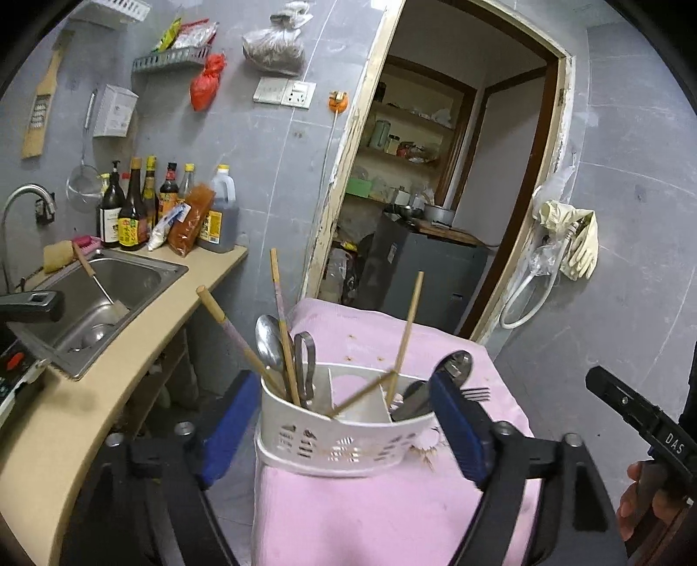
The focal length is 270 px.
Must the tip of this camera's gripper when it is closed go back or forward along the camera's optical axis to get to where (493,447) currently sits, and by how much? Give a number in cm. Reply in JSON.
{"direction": "back", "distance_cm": 6.5}

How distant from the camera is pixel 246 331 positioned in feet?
3.15

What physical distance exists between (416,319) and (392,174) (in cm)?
124.6

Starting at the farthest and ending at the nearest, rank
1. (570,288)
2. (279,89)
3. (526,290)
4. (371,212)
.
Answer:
(371,212) → (526,290) → (570,288) → (279,89)

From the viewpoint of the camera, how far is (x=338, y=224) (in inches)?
80.25

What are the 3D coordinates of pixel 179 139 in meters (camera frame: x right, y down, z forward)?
(-0.531, -0.527, 0.622)

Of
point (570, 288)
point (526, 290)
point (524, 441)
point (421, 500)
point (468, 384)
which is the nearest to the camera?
point (524, 441)

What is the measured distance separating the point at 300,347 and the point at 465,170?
1988mm

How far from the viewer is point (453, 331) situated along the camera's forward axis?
145.5cm

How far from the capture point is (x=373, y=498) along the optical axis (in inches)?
10.32

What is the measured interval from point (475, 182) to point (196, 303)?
1781mm

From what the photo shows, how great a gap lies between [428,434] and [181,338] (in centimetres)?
82.9

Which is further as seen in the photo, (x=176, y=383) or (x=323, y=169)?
(x=176, y=383)

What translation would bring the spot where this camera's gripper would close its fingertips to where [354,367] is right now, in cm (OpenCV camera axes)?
(1.1, 3.5, 15.7)

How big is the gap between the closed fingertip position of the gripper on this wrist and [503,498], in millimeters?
96

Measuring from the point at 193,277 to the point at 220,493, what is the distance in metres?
0.79

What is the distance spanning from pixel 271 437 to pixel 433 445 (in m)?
0.25

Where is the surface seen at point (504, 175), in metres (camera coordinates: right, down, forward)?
(0.909, -0.728, 1.202)

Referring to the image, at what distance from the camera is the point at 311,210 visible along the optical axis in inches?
30.33

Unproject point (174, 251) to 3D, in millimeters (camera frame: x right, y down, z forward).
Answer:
(-490, -148, 649)

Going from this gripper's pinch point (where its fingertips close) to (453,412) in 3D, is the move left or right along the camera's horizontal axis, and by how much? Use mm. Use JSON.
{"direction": "right", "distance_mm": 40}

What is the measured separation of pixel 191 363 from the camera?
36.42 inches

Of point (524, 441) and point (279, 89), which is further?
point (279, 89)

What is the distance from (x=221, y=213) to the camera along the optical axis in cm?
65.8

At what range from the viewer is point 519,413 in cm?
44.9

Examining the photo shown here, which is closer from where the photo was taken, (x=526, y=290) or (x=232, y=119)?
(x=232, y=119)

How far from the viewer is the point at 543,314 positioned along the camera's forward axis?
813mm
